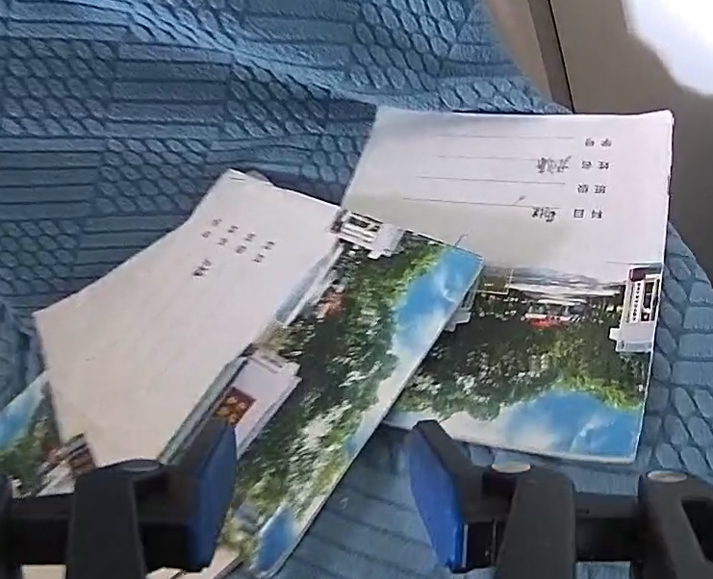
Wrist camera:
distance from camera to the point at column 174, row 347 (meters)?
approx. 0.373 m
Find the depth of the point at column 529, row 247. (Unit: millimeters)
approx. 331 mm
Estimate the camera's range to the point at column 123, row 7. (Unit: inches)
approx. 12.8 in
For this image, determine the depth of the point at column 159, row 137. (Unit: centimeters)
approx. 38.9 cm
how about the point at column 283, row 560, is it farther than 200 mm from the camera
yes
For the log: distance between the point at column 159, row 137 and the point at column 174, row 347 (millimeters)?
approx. 120 mm
